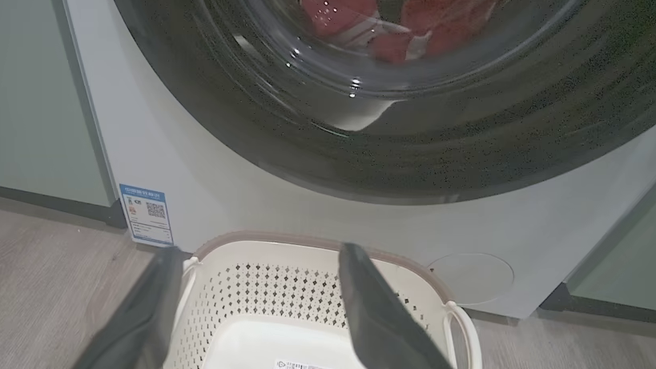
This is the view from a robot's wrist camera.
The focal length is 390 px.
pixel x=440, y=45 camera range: 45.5cm
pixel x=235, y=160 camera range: 48.6cm
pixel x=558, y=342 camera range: 62.9cm
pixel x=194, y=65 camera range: 38.4cm
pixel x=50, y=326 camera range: 50.4cm
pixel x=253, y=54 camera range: 39.7cm
